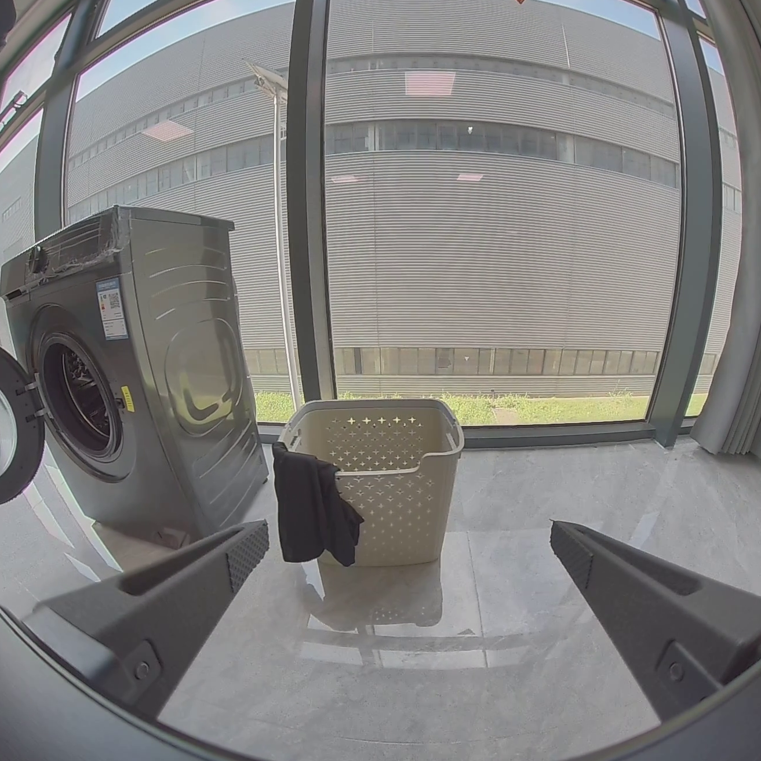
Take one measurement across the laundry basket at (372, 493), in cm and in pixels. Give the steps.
Real span ~ 41.8 cm
Edges: (371, 399), (374, 565)
Span in the image = sqrt((374 - 371)**2 + (565 - 399)**2) = 166 px
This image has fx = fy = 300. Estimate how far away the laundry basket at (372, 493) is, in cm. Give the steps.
Depth = focal length * real span / span in the image = 300 * 41.8 / 166 = 75.5 cm
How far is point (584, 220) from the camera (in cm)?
89.6
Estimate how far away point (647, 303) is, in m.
0.988
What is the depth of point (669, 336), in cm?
103.5
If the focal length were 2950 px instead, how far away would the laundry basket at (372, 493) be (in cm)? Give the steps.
Depth = focal length * real span / span in the image = 2950 * 41.8 / 166 = 742.8 cm
